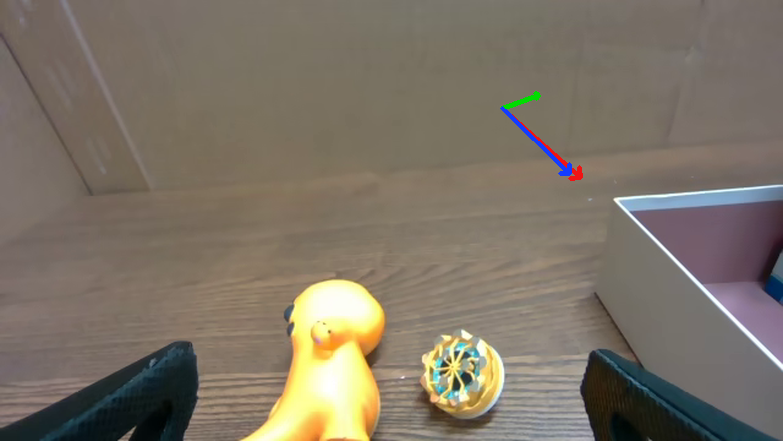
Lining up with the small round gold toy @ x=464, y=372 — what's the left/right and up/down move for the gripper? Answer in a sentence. It needs 4.5 centimetres right and 12.2 centimetres down.
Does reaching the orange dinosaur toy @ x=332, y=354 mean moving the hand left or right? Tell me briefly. Left for the orange dinosaur toy @ x=332, y=354.
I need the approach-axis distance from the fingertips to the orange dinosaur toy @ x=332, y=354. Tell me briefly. About 10.1 centimetres along the axis.
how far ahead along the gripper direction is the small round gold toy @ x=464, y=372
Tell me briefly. 11.0 centimetres along the approach axis.
